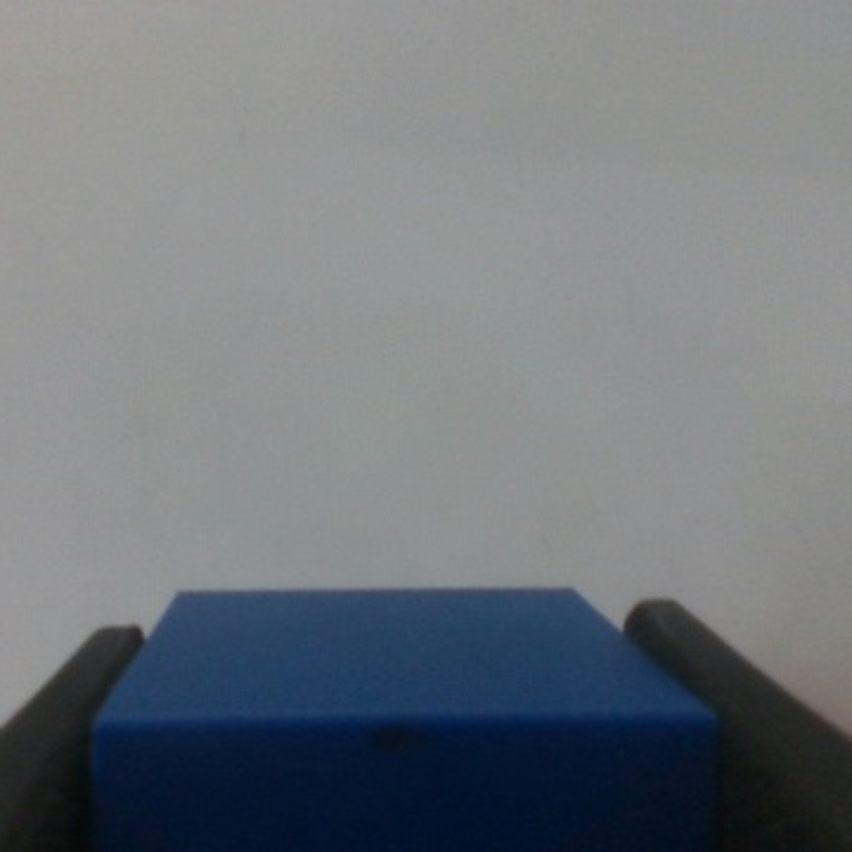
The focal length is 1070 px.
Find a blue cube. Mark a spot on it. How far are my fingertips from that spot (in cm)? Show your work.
Where the fingertips would meet: at (399, 705), depth ≈ 11.9 cm
Blue cube: at (436, 720), depth ≈ 10.0 cm
Forward = object depth - fingertip depth = 10.0 - 11.9 = -1.9 cm
Right of the fingertips ≈ 0.3 cm
Down from the fingertips ≈ -0.4 cm
Total distance = √(forward² + right² + down²) = √((-1.9)² + 0.3² + (-0.4)²) = 2.0 cm
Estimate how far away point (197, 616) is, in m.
0.14
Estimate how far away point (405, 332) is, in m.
0.28
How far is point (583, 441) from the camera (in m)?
0.28
